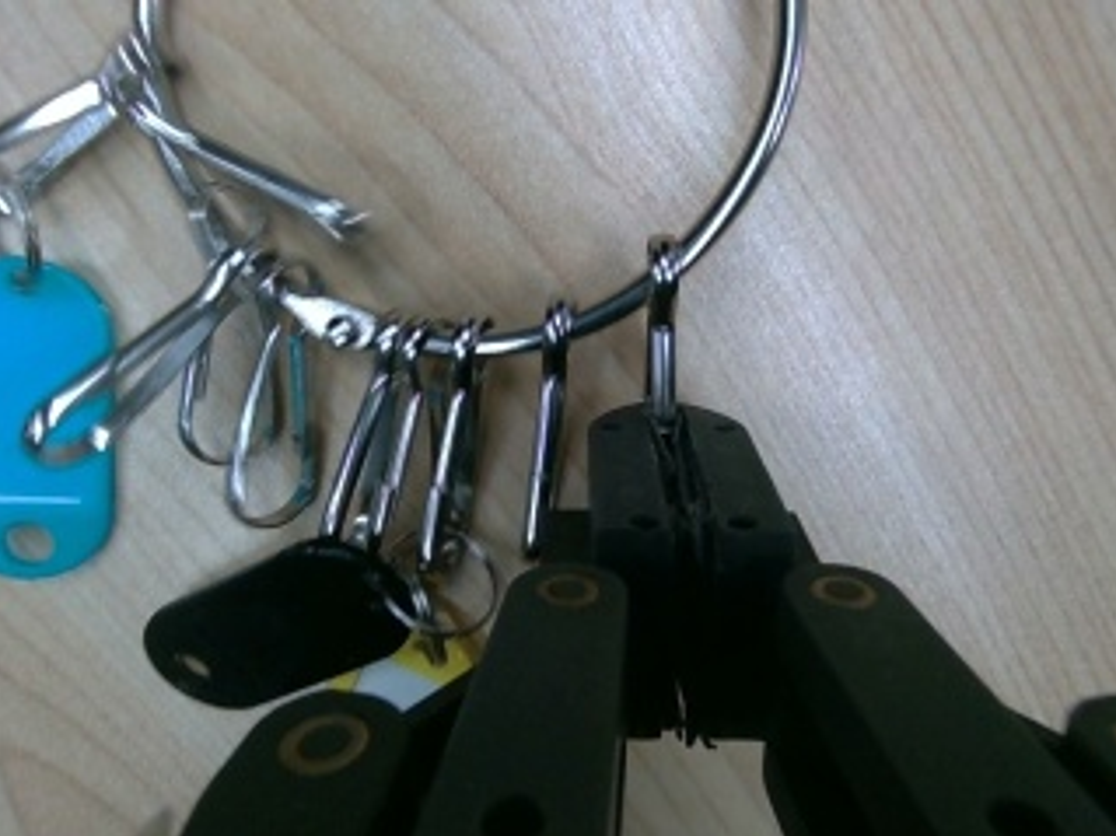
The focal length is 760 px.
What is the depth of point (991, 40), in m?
0.104
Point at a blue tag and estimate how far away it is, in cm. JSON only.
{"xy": [22, 330], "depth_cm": 10.8}
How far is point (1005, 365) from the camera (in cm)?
11.2
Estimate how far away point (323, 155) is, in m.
0.107
